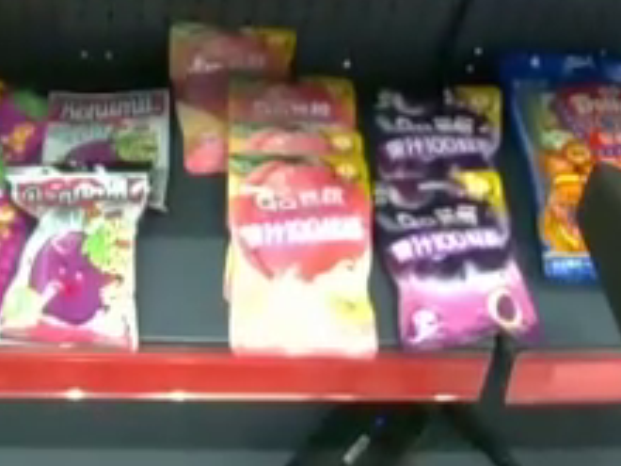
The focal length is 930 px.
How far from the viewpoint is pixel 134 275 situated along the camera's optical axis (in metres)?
0.689

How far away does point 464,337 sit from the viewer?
726mm

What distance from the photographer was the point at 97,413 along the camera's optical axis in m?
1.032

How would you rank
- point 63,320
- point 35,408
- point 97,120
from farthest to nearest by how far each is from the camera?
point 35,408 → point 97,120 → point 63,320

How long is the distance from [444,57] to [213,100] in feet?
0.737

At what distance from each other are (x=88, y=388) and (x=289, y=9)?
1.228 feet

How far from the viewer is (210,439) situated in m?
1.048

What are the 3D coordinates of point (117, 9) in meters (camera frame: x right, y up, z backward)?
(-0.170, 0.195, -0.794)

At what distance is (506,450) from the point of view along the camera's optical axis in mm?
1133

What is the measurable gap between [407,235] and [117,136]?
25.6 cm

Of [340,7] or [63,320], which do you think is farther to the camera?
[340,7]

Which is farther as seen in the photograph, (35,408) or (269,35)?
(35,408)

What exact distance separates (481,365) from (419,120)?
0.226m

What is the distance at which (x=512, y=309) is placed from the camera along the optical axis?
2.447 ft

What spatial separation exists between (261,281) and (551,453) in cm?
58.4

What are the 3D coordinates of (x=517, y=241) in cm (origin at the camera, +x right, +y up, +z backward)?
(16.4, -0.8, -78.8)

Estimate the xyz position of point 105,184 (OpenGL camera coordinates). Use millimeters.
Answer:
(-164, 37, -721)

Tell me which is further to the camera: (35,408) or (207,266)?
(35,408)

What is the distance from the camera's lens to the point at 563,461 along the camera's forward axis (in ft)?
3.770

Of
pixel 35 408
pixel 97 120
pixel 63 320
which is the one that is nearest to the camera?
pixel 63 320

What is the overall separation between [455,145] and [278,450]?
0.429 meters

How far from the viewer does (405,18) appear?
33.47 inches

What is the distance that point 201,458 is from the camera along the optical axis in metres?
1.034
